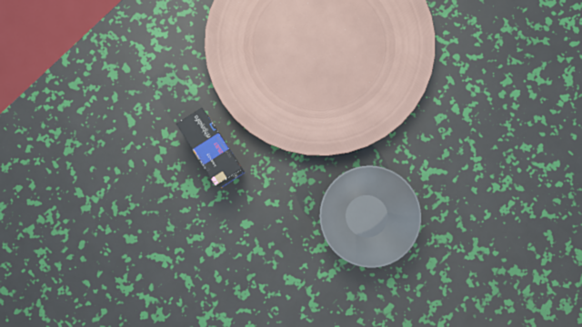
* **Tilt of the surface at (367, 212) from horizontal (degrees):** 0
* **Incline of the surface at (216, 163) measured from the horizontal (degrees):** 0
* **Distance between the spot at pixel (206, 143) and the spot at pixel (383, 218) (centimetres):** 20.6
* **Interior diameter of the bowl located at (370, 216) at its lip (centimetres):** 10.2
